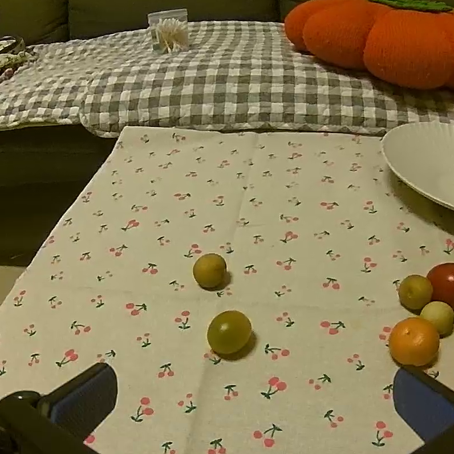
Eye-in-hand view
<question>Would it be a mistake to say the pumpkin-shaped orange cushion seen at 410,48 is bigger than the green round fruit seen at 230,328?</question>
<answer>no</answer>
<question>If the length of the green round fruit seen at 230,328 is found by multiplying the length of the pumpkin-shaped orange cushion seen at 410,48 by some factor, would a factor bigger than 1 be wrong?</question>
<answer>yes</answer>
